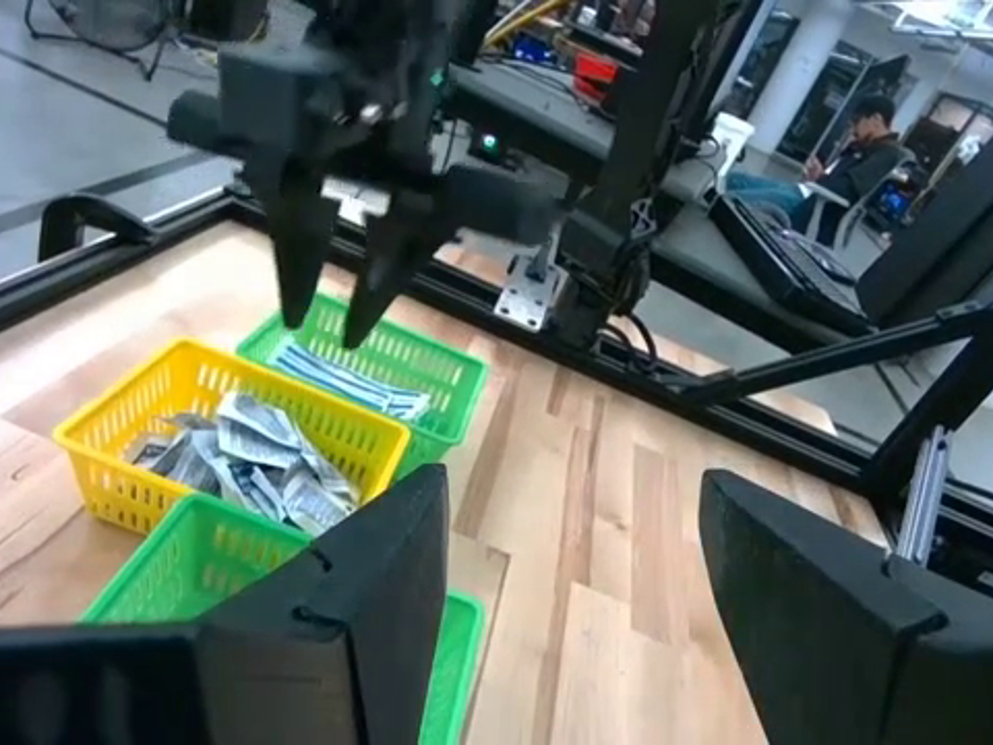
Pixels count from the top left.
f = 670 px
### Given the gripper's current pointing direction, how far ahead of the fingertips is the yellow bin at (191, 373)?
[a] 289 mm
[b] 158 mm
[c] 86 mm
[a]

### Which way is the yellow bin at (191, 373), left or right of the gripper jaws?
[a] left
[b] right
[a]

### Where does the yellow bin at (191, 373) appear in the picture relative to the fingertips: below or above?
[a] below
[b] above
[b]

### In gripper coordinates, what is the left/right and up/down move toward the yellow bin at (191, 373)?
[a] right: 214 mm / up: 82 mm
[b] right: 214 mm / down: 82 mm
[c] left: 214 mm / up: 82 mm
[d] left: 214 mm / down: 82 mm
[d]

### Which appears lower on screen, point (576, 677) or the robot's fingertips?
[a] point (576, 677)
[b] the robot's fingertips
[a]

